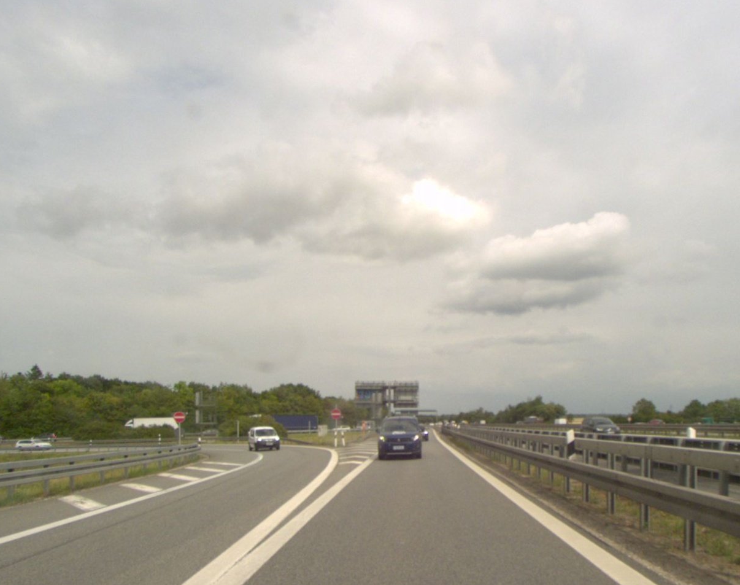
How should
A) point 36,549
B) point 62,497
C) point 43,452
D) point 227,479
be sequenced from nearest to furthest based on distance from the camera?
point 36,549, point 62,497, point 227,479, point 43,452

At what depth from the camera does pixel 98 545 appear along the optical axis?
7964 mm

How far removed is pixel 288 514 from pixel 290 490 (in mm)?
3927

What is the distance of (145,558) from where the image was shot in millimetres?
6939

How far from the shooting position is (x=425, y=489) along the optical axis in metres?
12.6

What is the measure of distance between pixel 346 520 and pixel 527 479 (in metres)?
6.95

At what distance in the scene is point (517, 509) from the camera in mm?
9598

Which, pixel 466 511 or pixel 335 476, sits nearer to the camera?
pixel 466 511

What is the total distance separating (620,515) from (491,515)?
89.5 inches

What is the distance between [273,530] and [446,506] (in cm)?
347

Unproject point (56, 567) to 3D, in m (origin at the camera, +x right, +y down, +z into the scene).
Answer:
(-3.93, 3.40, 6.68)

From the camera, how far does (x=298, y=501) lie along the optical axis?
11517 millimetres

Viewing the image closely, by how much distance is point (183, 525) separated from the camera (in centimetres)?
939

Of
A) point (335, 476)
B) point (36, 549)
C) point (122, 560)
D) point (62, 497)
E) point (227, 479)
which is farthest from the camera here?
point (227, 479)

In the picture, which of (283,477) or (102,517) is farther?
(283,477)

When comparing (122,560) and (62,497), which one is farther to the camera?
(62,497)

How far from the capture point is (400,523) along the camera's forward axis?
27.8 feet

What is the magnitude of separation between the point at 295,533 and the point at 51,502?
919cm

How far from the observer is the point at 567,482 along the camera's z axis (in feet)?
36.4

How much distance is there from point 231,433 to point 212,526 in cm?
7068

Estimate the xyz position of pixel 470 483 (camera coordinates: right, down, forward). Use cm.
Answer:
(257, 478, 1344)

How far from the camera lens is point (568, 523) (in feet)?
26.7

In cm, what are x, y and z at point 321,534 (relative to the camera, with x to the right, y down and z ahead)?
(-75, 358, 790)
